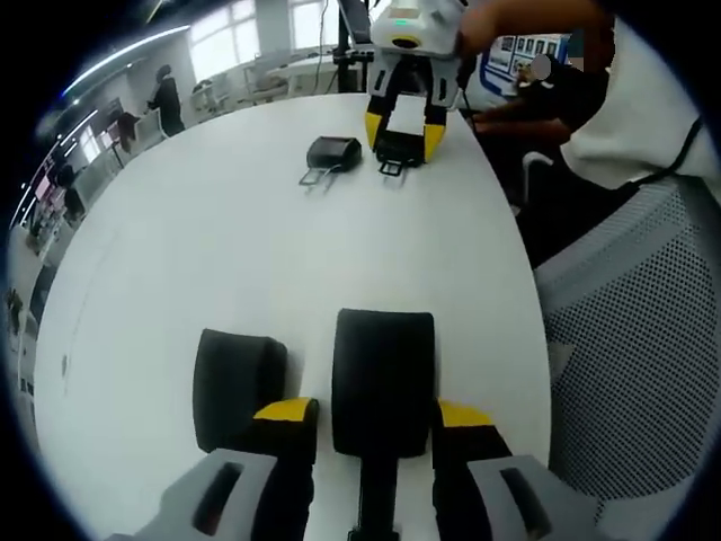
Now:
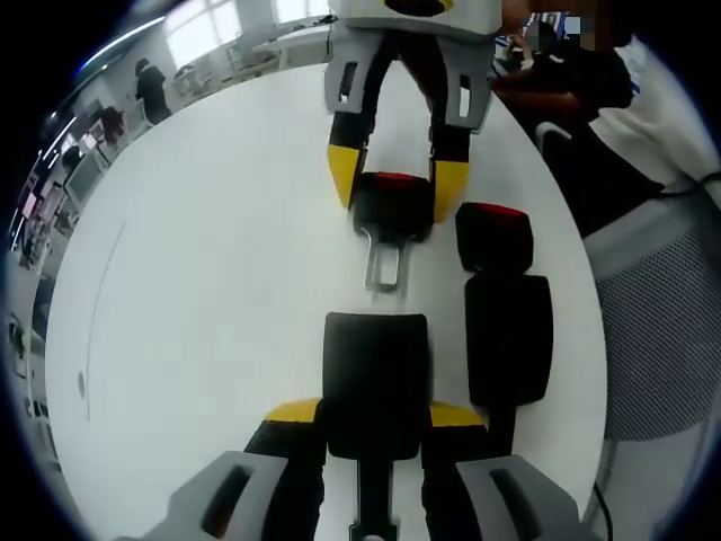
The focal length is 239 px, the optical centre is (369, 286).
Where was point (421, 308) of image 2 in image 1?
[299, 340]
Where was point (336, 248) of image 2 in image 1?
[242, 279]
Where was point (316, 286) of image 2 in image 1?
[220, 311]
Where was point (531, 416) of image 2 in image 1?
[419, 472]
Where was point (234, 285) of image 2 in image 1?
[170, 303]
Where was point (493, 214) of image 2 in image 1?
moved
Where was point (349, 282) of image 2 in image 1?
[244, 310]
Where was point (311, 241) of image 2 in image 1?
[226, 272]
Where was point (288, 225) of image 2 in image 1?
[215, 257]
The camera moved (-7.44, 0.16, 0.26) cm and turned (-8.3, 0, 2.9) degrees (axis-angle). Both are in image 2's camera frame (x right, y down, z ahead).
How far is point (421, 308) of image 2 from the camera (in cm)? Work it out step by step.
Match in image 1: (299, 340)
Lens distortion: small
Without the rotation = (299, 340) rotated by (8.3, 0, -2.9) degrees = (302, 308)
Shift in x = 302 - 421 = -119 px
Pixels from centre = 302 - 369 = -67 px
Depth = (focal length · move right - pixels from centre · move ahead) / shift = (239 · (-7.44) - (-67) · 0.26) / (-119) = (-1778.16 - (-17.42)) / (-119) = -1760.74 / (-119) = 14.8 cm
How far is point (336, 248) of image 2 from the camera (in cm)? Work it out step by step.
Match in image 1: (242, 279)
Lens distortion: too large to triangulate
Depth by eye ≈ 15.7 cm
